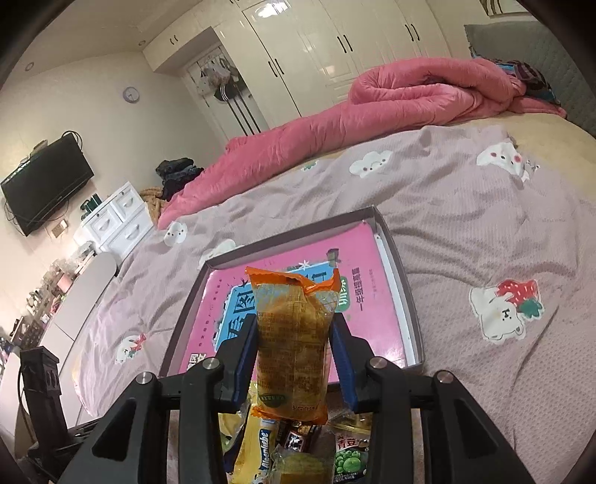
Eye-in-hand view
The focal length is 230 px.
> how far is the shallow grey box located at (403, 298) from the yellow Alpenliebe pack located at (257, 452) in real life
No need to be exact.
About 19 cm apart.
> What distance is there between pixel (134, 172) and pixel (229, 296)? No need to be exact.
Roughly 218 cm in a straight line.
> Tell me the distance from the viewpoint to the shallow grey box located at (403, 298). No need to be exact.
I'd say 20 cm.
> What distance separates the orange-topped snack packet located at (292, 342) from the pink book located at (372, 293)? No need to be exact.
About 16 cm, straight-line.
> Depth estimate for the orange-topped snack packet located at (292, 342), please. No need to be exact.
That's 10 cm.
> Tell which is farther away: pixel (256, 100) or the yellow Alpenliebe pack located at (257, 452).
Probably pixel (256, 100).
> If you measured straight from pixel (116, 183) to the pinkish bedspread located at (465, 231) with a ruler, what would you get? No need to be exact.
Somewhere around 230 cm.
> Can you tell if pixel (229, 296) is closer to the camera than the pinkish bedspread located at (465, 231)?
No.
